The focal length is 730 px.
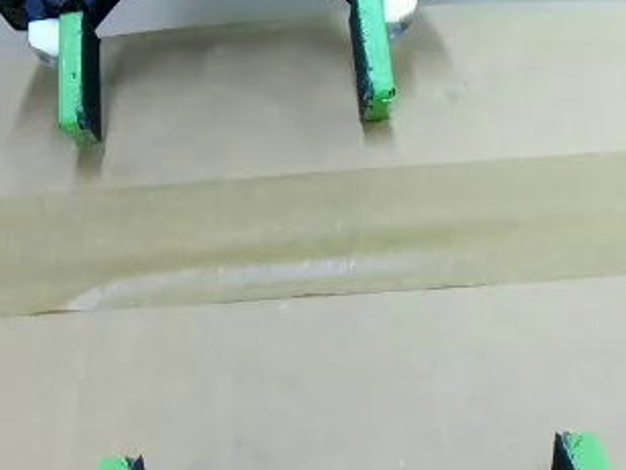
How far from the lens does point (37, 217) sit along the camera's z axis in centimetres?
21.5

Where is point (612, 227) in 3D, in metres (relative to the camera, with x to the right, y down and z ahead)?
(0.085, -0.002, 0.197)

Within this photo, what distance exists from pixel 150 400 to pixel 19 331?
4.5cm

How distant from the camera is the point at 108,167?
0.228 m

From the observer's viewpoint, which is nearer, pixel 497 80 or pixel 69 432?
pixel 69 432

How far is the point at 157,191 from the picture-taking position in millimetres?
219

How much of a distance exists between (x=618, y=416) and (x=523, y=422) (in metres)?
0.023

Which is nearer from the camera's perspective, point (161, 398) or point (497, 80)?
point (161, 398)

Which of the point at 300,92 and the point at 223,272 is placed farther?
the point at 300,92

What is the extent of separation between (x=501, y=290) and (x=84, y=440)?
111mm

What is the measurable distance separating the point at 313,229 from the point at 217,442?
0.068 metres

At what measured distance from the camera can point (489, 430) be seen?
0.160m

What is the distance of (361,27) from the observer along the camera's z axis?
219 millimetres

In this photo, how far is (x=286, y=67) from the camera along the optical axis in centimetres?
25.6

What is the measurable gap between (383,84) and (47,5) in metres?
0.108

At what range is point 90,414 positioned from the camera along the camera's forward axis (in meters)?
0.169

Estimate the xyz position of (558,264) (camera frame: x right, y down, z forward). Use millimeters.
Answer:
(66, 8, 190)

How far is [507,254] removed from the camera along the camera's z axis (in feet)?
0.635

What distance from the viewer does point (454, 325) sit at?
180 mm

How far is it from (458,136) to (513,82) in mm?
36

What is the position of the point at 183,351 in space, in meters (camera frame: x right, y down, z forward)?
(-0.032, 0.029, 0.180)
